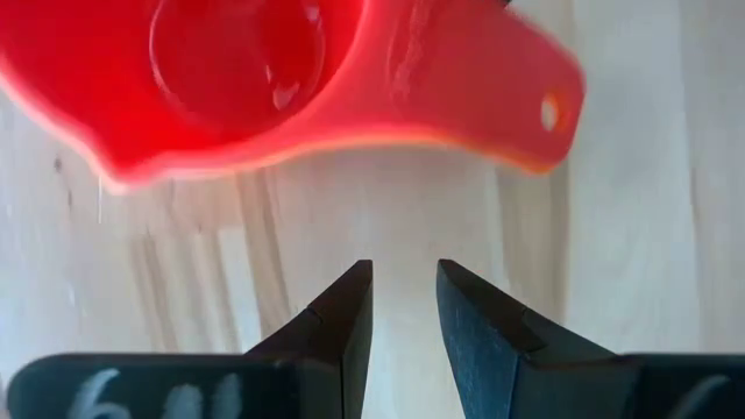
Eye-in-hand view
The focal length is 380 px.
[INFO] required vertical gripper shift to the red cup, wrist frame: 5.2 cm up
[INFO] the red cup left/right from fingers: 7.2 cm left
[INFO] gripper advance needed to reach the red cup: 3.2 cm
